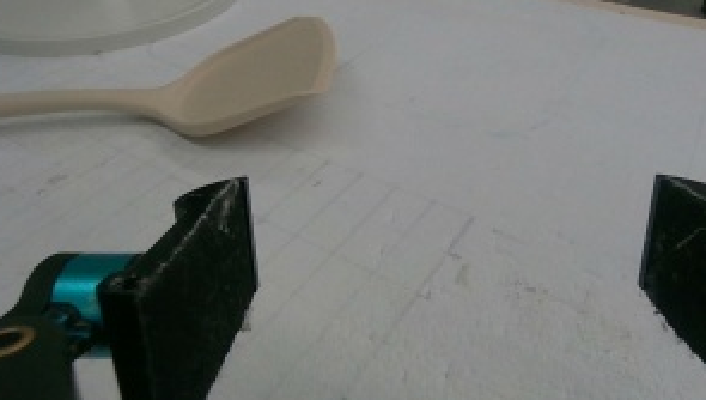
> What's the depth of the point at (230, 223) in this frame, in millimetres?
About 92 millimetres.
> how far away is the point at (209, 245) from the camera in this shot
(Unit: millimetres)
That's 84 millimetres.
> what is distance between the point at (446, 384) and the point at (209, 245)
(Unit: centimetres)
I get 10.8 centimetres.
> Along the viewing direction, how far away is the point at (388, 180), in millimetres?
The camera is 242 millimetres from the point at (388, 180).
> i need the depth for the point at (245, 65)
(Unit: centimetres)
That's 29.9 centimetres.
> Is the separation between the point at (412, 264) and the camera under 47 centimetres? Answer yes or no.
Yes.
